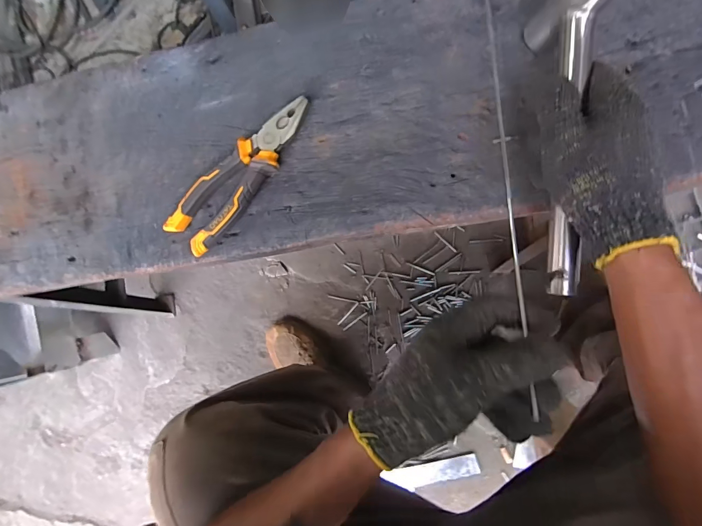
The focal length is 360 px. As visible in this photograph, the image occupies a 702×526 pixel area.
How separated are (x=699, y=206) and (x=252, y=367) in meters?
0.946

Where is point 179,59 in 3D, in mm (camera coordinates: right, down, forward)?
(-192, -228, 400)

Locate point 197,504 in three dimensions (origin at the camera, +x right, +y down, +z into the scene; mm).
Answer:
(-127, 200, 295)

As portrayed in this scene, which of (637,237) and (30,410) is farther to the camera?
(30,410)

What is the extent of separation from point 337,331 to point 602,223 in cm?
59.2

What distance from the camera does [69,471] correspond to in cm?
85.5

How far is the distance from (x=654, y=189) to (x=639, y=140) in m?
0.035

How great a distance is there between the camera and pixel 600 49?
338 mm

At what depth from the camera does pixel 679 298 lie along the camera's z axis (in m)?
0.228

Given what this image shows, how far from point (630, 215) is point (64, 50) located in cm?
166.4

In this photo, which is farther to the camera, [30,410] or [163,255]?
[30,410]

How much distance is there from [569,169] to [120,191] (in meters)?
0.445

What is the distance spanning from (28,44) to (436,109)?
1.586 meters

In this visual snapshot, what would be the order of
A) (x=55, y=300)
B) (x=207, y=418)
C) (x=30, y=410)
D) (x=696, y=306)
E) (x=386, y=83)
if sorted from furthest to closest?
(x=30, y=410) > (x=55, y=300) > (x=386, y=83) > (x=207, y=418) > (x=696, y=306)

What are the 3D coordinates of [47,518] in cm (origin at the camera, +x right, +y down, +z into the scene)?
(-71.3, 60.0, 84.0)

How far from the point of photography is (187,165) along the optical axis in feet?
1.303

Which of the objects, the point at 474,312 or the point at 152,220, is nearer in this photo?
the point at 474,312

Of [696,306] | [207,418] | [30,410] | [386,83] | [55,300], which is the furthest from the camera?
[30,410]

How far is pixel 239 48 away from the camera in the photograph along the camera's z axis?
38.9cm

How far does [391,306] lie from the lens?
757 millimetres

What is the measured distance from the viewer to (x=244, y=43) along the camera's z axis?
0.388 meters

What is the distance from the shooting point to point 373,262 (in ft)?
2.521

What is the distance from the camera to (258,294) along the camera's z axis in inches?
31.78
